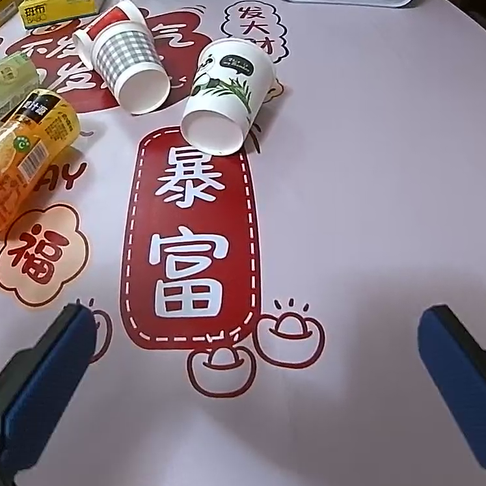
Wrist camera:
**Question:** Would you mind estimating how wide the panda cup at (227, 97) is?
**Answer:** 59 millimeters

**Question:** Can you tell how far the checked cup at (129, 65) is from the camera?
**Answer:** 340 millimeters

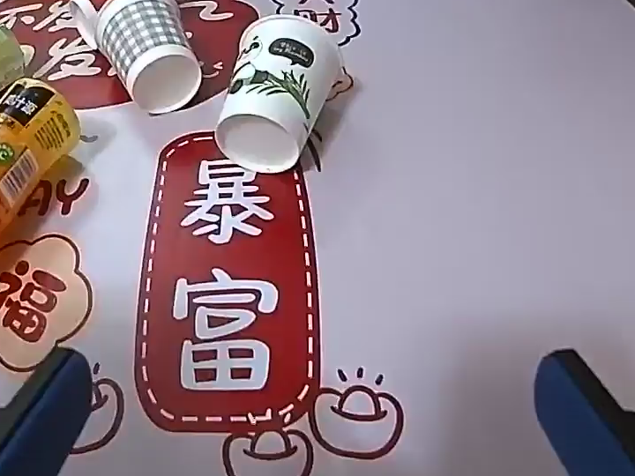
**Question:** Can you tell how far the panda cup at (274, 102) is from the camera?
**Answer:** 308 millimeters

